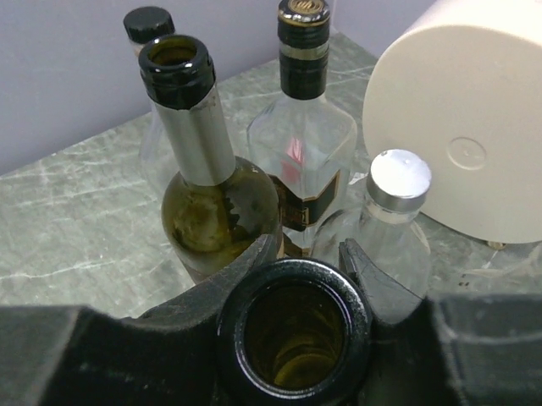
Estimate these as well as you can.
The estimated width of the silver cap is 31 millimeters.
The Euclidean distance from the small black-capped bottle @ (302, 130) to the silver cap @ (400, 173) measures 82 millimeters.
